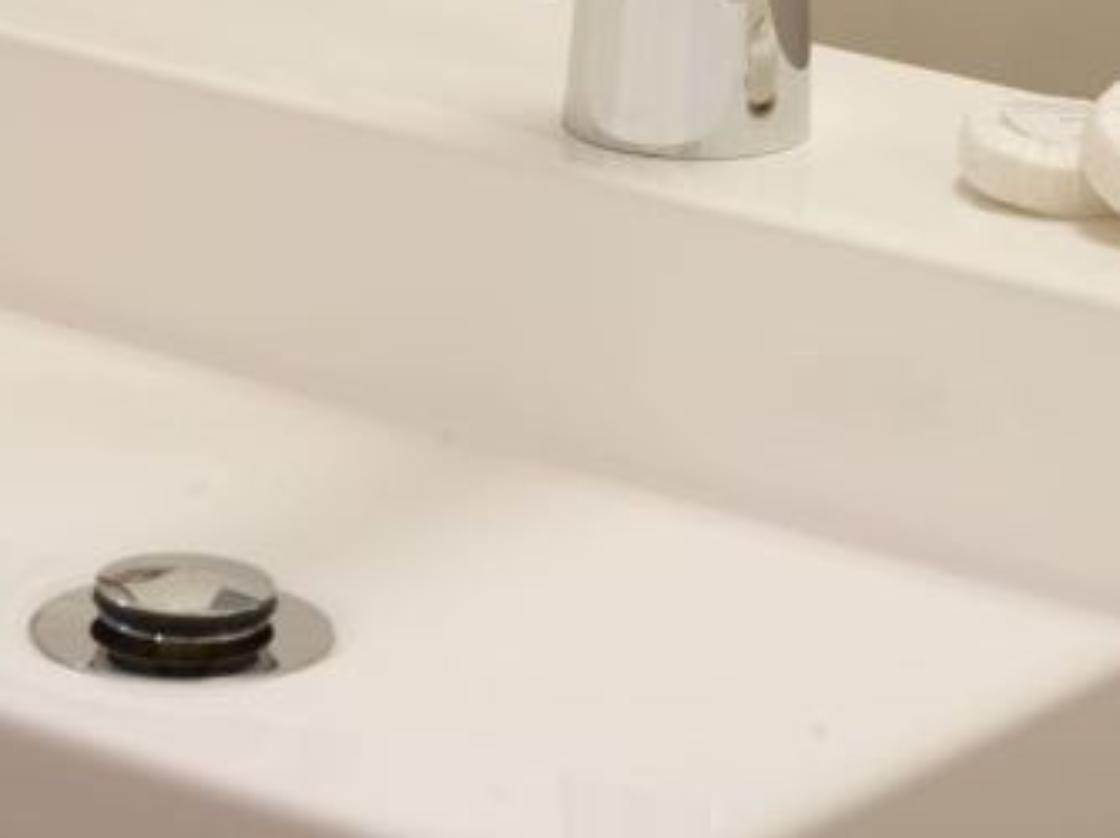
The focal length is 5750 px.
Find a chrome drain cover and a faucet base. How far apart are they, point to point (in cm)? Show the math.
Chrome drain cover: at (182, 621), depth ≈ 114.8 cm
Faucet base: at (692, 11), depth ≈ 125.6 cm
Offset across the image ≈ 15.9 cm
Depth offset = 125.6 − 114.8 = 10.8 cm
Distance = √(offset across the image² + depth offset²) = √(15.9² + 10.8²) = 19.2 cm
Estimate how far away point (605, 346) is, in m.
1.25
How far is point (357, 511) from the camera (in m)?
1.23
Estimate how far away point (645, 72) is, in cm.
125.9
